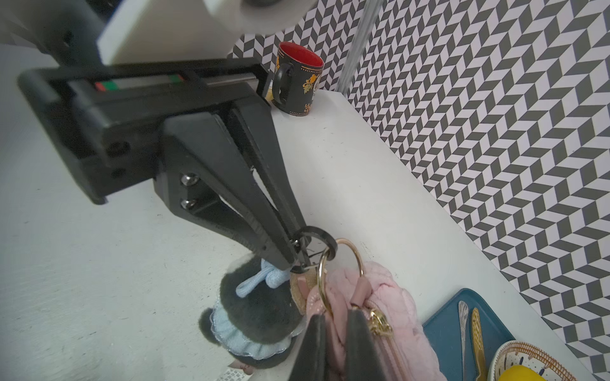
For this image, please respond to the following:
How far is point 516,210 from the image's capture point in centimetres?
41.5

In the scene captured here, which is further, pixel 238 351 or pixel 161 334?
pixel 161 334

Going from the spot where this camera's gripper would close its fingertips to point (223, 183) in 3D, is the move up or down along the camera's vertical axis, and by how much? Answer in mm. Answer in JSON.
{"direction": "up", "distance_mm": 56}

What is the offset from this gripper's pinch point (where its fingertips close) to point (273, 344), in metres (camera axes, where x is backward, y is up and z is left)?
(-0.076, -0.061, 0.035)

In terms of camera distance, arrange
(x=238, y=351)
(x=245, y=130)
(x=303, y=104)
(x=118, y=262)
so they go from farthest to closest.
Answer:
1. (x=303, y=104)
2. (x=118, y=262)
3. (x=238, y=351)
4. (x=245, y=130)

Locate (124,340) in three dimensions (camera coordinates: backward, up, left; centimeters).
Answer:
(-18.6, -11.8, 16.8)

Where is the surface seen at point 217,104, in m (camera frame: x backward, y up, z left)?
(-0.099, 0.040, 0.046)

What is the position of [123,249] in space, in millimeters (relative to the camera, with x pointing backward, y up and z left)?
(-228, -53, 206)

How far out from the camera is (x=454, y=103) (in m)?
0.475

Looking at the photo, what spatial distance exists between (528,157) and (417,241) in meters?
0.244

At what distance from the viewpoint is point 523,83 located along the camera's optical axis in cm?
38.3

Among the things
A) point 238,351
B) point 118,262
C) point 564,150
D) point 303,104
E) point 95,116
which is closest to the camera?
point 95,116

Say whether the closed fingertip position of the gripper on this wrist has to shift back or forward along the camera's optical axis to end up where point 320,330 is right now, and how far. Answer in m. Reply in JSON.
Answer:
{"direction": "back", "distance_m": 0.019}

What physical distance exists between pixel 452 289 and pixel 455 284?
1.6 cm

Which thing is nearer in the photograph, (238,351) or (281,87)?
(238,351)

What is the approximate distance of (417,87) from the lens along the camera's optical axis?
53.2 cm

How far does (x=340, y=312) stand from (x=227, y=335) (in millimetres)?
124

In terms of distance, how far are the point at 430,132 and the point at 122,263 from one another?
1.992 feet

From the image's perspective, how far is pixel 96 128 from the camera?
0.227 ft

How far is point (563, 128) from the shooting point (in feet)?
1.152

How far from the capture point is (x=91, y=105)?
0.069m

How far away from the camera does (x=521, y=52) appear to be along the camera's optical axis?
14.92 inches

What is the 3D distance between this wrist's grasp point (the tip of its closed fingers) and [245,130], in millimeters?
91

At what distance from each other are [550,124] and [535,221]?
16.2 cm

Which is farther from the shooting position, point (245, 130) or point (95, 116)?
point (245, 130)

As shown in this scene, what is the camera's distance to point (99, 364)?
173 mm

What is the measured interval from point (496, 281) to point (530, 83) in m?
0.355
